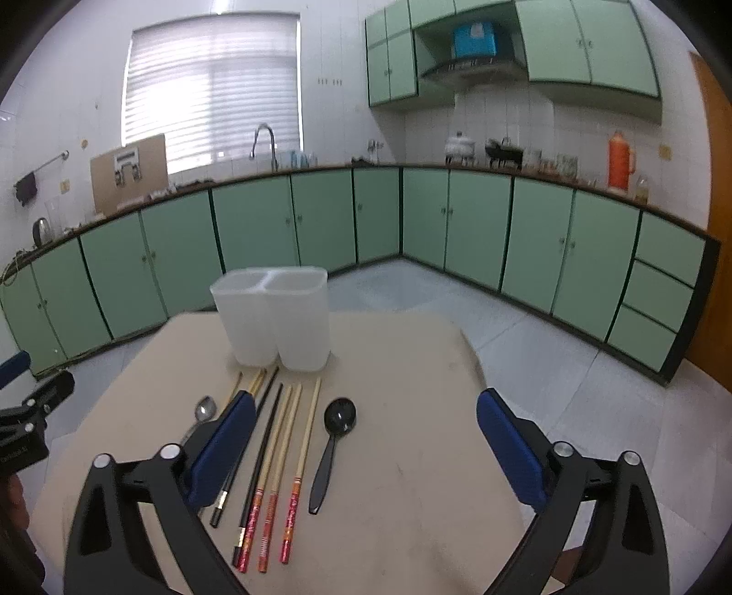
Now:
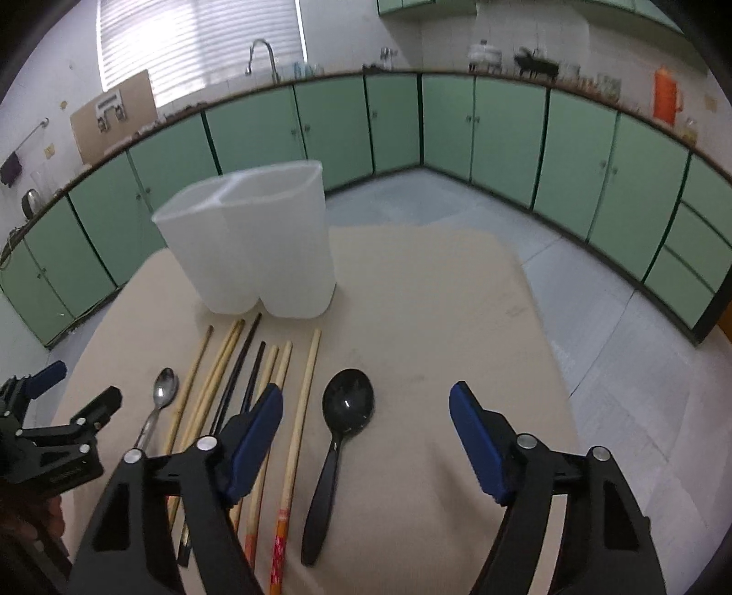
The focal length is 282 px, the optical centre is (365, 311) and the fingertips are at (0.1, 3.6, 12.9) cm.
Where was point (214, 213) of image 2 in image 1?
[260, 296]
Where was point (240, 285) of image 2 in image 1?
[268, 346]
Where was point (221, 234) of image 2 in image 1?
[262, 311]
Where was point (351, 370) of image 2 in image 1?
[342, 398]
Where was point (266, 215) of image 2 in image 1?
[293, 302]
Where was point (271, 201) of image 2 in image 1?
[297, 295]
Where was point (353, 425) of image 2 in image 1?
[343, 429]
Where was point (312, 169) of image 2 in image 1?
[321, 275]
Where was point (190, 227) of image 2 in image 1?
[241, 302]
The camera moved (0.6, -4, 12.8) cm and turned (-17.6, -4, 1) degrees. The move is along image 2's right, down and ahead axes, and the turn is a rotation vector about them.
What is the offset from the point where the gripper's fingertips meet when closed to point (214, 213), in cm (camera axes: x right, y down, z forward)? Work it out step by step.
Match in image 1: (260, 296)
Lens distortion: too large to triangulate
Depth by eye ≈ 16.3 cm
Right of the camera ≈ -10.2 cm
Down from the camera ≈ -6.7 cm
Offset = (right, down, depth) − fingertips = (-10.2, -6.7, 16.3) − (0.1, 3.6, 12.9) = (-10.3, -10.3, 3.4) cm
Between the fingers? no
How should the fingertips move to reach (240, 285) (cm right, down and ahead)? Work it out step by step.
Match in image 1: (268, 346)
Lens distortion: small
With the camera's turn undone = (268, 346) rotated by (17.6, 4, -1) degrees = (289, 260)
Disparity in x = 289 − 240 = 49 px
Pixels from centre = 289 − 365 = -76 px
Depth = (focal length × move right − pixels from centre × move ahead) / disparity = (282 × 0.6 − (-76) × 12.8) / 49 = (169.2 − (-972.8)) / 49 = 1142 / 49 = 23.3 cm
Right of the camera ≈ -11.1 cm
Down from the camera ≈ -2.3 cm
Offset = (right, down, depth) − fingertips = (-11.1, -2.3, 23.3) − (0.1, 3.6, 12.9) = (-11.2, -5.9, 10.4) cm
Between the fingers? no
